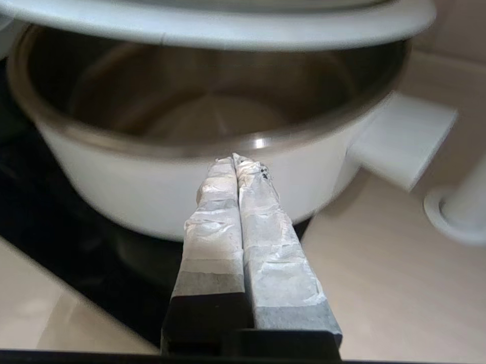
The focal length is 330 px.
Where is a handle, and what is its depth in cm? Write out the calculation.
Location: (396, 145)
Edges: (375, 117), (434, 153)
Apparent size = √((434 - 375)² + (153 - 117)²) = 69 px
Actual size ≈ 4.3 cm
Depth = focal length × actual size / apparent size = 330 × 4.3 / 69 = 20.6 cm
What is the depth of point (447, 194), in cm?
29.9
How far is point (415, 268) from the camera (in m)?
0.255
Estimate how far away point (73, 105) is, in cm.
32.3
